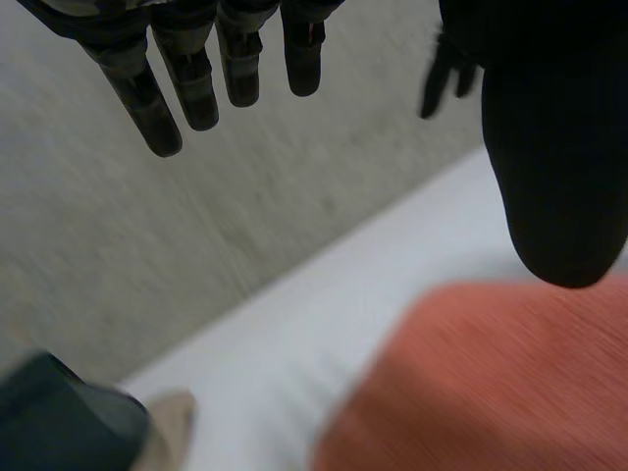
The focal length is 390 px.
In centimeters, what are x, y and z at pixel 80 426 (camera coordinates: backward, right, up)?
(-27.4, -16.8, -13.5)

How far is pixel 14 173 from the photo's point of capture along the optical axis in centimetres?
53.9

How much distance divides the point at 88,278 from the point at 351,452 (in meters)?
0.50

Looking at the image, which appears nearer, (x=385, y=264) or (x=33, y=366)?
(x=33, y=366)

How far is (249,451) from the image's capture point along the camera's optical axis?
29.8cm

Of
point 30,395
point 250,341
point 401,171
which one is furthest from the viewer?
point 401,171

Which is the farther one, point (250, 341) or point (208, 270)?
point (208, 270)

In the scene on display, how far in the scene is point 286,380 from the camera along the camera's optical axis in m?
0.37

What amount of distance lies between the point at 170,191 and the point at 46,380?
1.178ft

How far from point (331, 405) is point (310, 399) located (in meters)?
0.03

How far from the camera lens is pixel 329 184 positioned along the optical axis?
2.411ft

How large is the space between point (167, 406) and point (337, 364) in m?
0.17

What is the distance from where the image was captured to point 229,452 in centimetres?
30.9

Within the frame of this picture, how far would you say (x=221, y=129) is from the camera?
2.138 ft

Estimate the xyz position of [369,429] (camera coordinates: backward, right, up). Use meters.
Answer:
(-0.255, 0.036, -0.127)

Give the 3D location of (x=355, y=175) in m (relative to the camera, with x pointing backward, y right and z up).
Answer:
(-0.756, 0.080, 0.125)

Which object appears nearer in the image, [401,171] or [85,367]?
[85,367]

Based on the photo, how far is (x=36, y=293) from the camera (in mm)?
555

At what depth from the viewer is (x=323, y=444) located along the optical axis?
267 mm

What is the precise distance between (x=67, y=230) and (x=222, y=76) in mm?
345

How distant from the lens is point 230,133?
65.8 cm

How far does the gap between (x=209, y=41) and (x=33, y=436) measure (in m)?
0.59

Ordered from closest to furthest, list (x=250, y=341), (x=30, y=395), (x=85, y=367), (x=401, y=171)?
(x=30, y=395) → (x=250, y=341) → (x=85, y=367) → (x=401, y=171)
